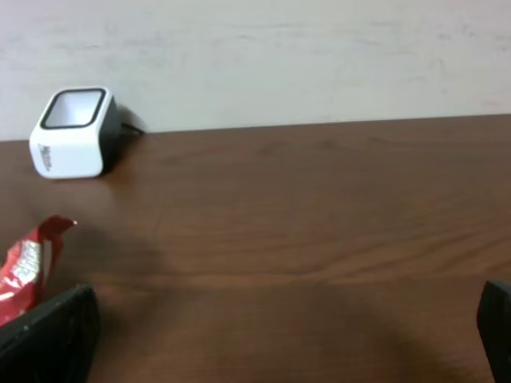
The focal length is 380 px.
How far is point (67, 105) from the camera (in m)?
0.494
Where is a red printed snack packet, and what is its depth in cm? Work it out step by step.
Position in the image: (14, 286)
Edges: (5, 260), (43, 285)
Size in pixels = √((43 - 5)² + (285 - 260)²) = 45 px
True size ≈ 2.2 cm
Depth = focal length · true size / size in pixels = 380 · 2.2 / 45 = 18.6 cm
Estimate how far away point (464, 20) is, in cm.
52.9
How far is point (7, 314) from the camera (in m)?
0.178
